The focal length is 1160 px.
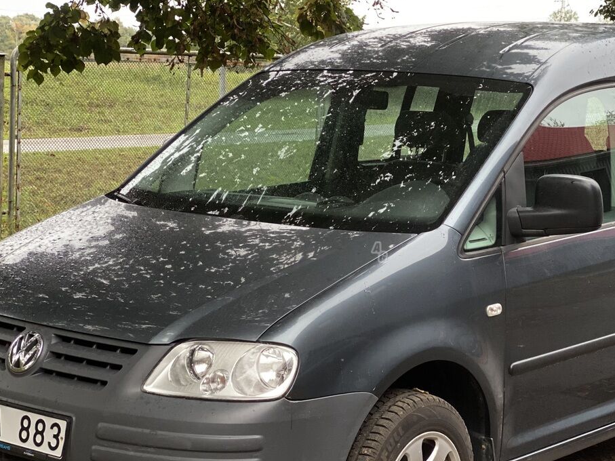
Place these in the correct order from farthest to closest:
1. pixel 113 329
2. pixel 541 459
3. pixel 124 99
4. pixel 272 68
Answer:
pixel 124 99 > pixel 272 68 > pixel 541 459 > pixel 113 329

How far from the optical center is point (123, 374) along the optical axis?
11.7 ft

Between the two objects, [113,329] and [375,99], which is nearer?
[113,329]

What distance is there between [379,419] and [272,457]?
423 millimetres

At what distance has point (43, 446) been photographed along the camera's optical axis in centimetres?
366

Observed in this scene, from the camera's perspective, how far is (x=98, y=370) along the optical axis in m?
3.62

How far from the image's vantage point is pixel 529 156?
14.5 ft

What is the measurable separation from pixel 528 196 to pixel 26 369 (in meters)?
1.92

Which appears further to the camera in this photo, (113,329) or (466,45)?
(466,45)

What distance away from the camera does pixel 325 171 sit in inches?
182

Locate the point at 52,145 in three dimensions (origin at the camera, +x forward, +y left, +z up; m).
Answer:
(12.01, 2.59, 0.87)

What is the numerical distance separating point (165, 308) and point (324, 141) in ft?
4.36

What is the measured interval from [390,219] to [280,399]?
950 millimetres

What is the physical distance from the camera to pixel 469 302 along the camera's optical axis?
402cm

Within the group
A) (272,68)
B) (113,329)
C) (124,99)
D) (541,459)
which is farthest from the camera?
(124,99)

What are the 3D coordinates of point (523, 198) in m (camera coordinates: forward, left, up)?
(4.32, -0.81, 0.12)

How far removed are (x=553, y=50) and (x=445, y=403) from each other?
1.62 meters

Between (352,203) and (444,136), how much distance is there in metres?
0.47

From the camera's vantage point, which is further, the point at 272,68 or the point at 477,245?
the point at 272,68

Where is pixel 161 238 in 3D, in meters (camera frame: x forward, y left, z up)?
(4.28, 0.54, -0.03)

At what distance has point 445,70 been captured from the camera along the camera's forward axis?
15.5 ft

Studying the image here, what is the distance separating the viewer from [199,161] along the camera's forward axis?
5010 millimetres

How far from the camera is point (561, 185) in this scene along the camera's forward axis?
412cm
